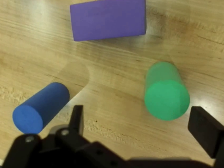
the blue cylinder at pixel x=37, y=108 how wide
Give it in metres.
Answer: 0.036m
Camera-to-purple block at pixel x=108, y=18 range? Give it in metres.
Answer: 0.193m
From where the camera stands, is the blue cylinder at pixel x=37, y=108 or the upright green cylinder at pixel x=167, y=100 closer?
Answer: the upright green cylinder
